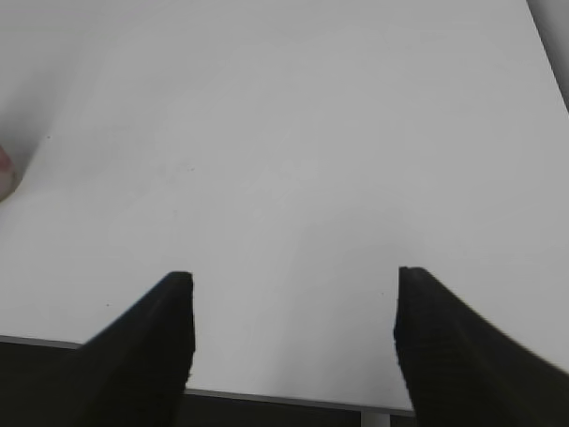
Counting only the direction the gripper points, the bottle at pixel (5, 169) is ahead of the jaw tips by 30.7 centimetres.
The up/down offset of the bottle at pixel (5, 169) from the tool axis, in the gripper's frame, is 7.0 centimetres down.
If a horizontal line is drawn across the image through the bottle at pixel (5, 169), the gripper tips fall below it.
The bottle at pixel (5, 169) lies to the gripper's left.
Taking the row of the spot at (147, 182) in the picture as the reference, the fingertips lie below it.
